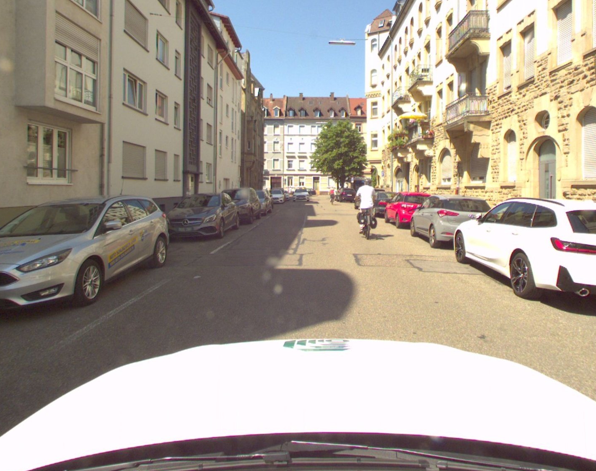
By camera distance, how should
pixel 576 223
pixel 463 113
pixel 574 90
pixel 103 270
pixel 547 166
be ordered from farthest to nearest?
pixel 463 113 → pixel 547 166 → pixel 574 90 → pixel 103 270 → pixel 576 223

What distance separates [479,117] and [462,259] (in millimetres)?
10476

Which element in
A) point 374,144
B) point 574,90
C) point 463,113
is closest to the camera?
point 574,90

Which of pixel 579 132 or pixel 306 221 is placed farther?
pixel 306 221

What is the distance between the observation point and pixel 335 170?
187ft

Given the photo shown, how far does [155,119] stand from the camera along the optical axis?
734 inches

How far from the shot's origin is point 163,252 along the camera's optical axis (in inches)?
335

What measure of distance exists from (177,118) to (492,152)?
638 inches

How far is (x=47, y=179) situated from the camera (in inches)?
461

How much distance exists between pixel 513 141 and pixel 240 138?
30579 millimetres

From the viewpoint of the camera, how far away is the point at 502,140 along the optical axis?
51.4ft

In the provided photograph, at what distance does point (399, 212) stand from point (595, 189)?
6688 millimetres

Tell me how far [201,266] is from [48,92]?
20.6 ft

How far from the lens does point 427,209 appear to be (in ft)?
38.3

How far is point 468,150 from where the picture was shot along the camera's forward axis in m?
19.2

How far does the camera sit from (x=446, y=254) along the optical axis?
9.68m

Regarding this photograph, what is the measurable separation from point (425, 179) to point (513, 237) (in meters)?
21.6

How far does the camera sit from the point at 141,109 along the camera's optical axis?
17.5 metres

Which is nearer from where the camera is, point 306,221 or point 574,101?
point 574,101

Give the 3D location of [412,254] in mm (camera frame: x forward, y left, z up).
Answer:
(9642, -2723, -412)

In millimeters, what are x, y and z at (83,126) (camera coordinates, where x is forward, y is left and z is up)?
(12878, 6839, 3453)

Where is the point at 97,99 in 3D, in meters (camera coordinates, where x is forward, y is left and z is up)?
(12.31, 6.15, 4.13)

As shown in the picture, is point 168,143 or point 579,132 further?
point 168,143
